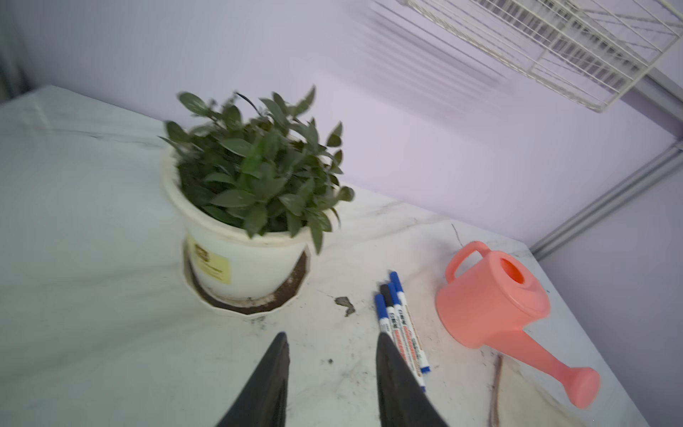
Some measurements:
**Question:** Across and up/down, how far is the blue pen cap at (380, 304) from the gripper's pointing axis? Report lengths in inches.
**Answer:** 2.8 inches to the right, then 7.4 inches down.

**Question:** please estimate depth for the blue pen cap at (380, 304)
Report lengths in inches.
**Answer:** 14.0 inches.

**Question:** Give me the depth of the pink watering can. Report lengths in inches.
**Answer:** 12.9 inches.

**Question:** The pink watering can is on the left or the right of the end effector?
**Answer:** Right.

